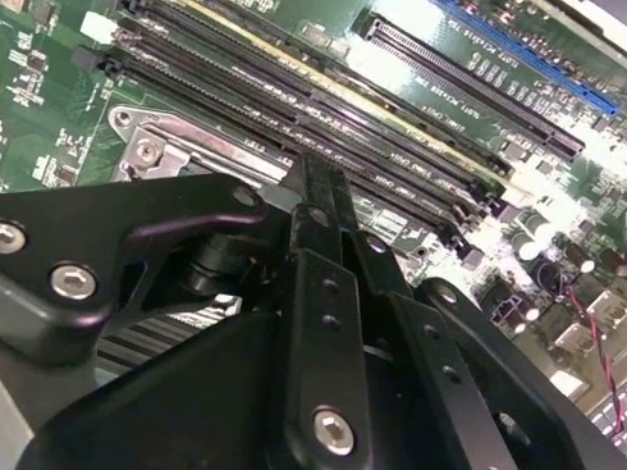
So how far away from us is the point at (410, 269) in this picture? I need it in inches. Approximately 9in.
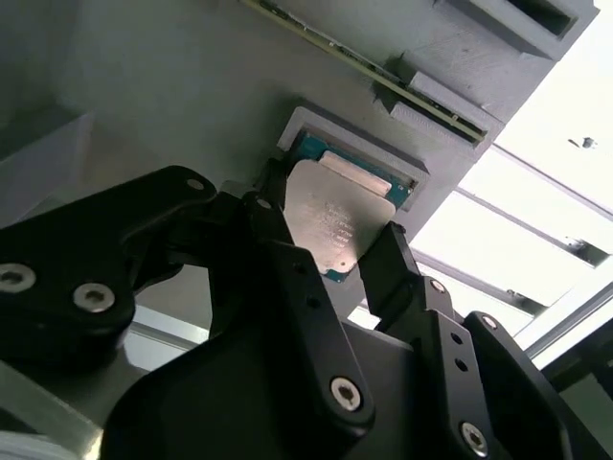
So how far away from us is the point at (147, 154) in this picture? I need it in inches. Approximately 6in.
